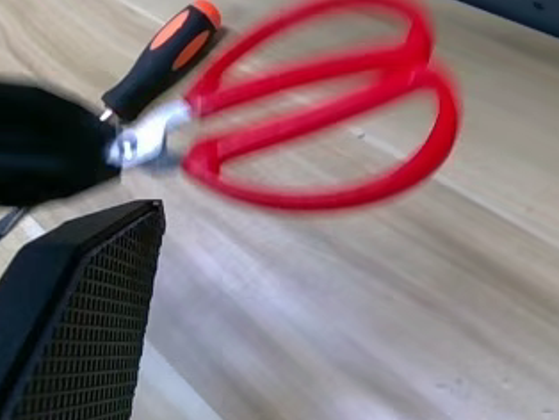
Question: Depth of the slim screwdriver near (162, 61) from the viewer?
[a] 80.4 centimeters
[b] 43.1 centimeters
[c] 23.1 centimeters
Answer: b

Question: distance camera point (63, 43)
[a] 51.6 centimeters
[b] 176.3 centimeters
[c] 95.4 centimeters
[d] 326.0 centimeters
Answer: a

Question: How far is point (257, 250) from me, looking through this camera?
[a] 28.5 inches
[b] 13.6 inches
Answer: b

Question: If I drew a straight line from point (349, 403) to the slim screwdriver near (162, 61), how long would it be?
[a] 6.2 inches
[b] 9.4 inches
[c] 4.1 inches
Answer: b

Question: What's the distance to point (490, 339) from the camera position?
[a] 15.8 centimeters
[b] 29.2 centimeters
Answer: b

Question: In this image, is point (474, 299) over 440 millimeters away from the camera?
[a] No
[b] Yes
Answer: a

